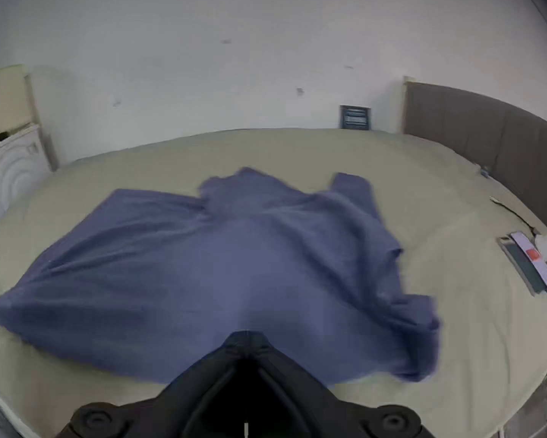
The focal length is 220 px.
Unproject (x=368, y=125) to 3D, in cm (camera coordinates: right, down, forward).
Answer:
(52.2, -51.3, 105.3)

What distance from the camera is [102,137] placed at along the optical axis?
0.99 m

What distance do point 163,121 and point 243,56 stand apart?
538 millimetres

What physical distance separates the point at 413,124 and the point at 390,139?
0.40 meters

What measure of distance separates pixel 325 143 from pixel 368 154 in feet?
0.51

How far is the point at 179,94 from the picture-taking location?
93.1 cm

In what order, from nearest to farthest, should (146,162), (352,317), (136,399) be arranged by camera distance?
(136,399), (352,317), (146,162)

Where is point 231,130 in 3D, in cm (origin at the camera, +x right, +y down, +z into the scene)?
(-19.9, -44.3, 101.1)

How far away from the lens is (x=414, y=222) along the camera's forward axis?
1.009ft

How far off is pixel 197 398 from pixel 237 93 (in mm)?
1147

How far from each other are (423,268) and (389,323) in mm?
110

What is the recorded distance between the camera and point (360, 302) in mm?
188

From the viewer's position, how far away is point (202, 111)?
0.99 metres

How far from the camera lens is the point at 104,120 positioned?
0.94m

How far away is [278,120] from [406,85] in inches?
29.81

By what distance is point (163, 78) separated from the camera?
0.87 meters

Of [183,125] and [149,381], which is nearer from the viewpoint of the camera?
[149,381]

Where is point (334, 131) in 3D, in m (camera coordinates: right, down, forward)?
(0.282, -0.399, 0.915)

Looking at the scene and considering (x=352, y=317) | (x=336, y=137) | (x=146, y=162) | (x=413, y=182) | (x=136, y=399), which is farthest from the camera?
(x=336, y=137)

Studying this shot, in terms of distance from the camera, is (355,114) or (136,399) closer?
(136,399)

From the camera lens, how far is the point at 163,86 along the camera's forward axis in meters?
0.90

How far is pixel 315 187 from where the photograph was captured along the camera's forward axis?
39.4cm

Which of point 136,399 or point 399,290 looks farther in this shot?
point 399,290
